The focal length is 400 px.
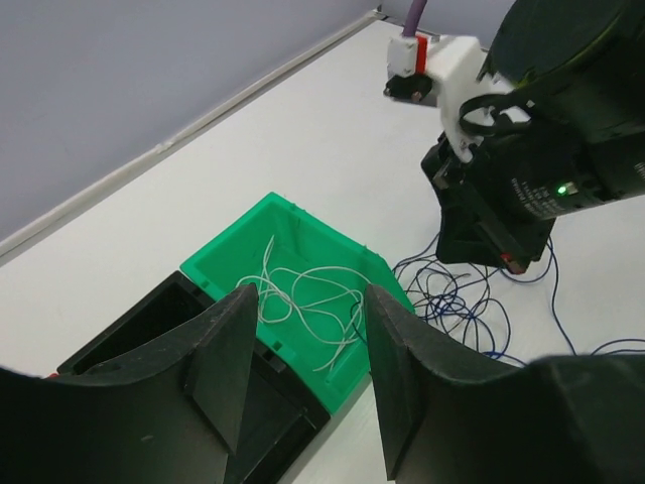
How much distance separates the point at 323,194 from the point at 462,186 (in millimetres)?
280

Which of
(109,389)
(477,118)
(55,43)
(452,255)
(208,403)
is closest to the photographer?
(109,389)

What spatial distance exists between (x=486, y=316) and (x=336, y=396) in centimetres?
17.3

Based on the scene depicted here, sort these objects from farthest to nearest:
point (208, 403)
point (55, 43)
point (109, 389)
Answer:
point (55, 43) > point (208, 403) > point (109, 389)

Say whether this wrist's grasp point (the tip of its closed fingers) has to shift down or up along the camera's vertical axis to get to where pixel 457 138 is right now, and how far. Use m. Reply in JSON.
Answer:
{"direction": "up", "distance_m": 0.081}

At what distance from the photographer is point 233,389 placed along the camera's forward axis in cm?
11.1

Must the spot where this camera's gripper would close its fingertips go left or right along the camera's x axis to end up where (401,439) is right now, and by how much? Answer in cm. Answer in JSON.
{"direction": "right", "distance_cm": 2.2}

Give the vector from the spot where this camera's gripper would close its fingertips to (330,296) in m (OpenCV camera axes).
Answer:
(0.011, 0.034, 0.251)

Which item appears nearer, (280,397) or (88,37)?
(280,397)

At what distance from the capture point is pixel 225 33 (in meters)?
0.588

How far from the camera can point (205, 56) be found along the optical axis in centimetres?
58.3

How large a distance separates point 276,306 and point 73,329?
0.218 m

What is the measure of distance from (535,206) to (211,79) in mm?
545

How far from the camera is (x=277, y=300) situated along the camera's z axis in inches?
15.80

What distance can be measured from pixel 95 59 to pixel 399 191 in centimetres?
40.3

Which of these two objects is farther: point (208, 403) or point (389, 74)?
point (389, 74)

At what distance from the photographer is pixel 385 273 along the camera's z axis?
34.3cm

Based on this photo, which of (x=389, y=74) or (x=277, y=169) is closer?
(x=389, y=74)

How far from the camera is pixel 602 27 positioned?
0.131 metres

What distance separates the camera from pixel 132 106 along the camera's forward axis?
53.8 cm

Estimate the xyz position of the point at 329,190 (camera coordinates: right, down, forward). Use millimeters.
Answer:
(5, -73, 503)

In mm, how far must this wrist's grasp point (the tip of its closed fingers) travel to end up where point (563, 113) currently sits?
126

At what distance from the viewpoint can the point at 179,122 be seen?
609 millimetres

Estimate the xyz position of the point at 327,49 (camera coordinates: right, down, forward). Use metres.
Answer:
(0.003, -0.366, 0.726)

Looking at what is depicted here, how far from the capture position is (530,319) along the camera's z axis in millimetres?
378

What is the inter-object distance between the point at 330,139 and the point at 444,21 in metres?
0.405

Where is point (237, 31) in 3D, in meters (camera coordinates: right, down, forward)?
(-0.136, -0.332, 0.603)
